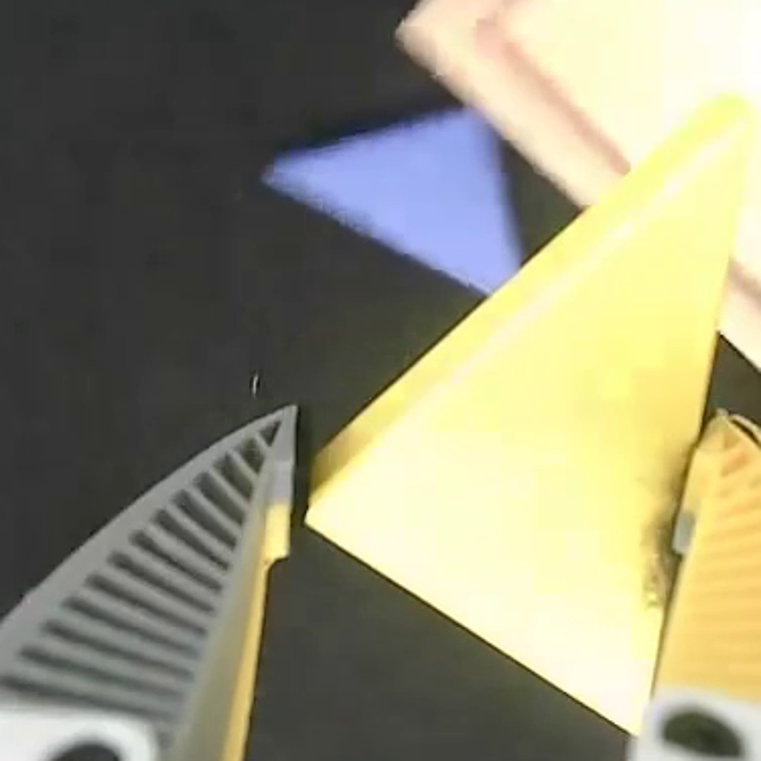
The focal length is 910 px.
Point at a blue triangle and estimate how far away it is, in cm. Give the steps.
Position in the image: (414, 185)
Endpoints: (382, 241), (446, 112)
Size in the image = √((446 − 382)² + (241 − 112)²) = 144 px
Real size ≈ 3.3 cm
Depth = focal length × real size ÷ size in the image = 910 × 3.3 ÷ 144 = 20.9 cm
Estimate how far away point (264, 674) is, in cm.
26.8
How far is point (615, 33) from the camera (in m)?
0.192
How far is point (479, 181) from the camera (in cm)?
20.8
